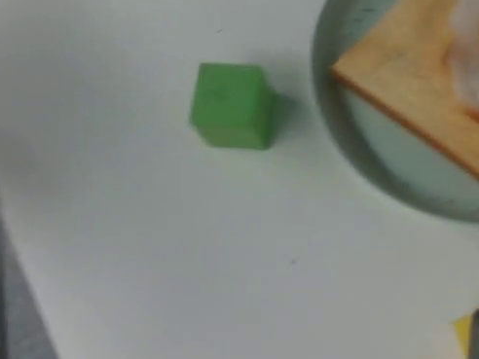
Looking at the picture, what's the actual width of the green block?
I'd say 4.3 cm.
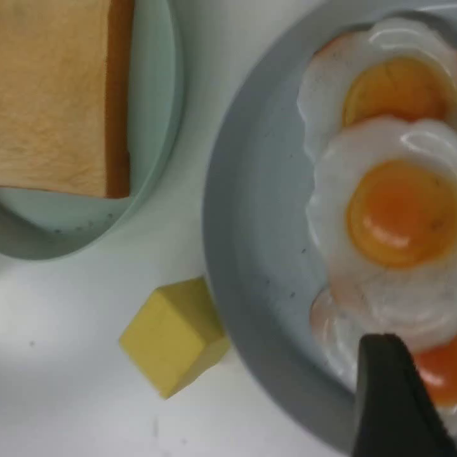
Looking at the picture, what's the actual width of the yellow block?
I'd say 4.3 cm.
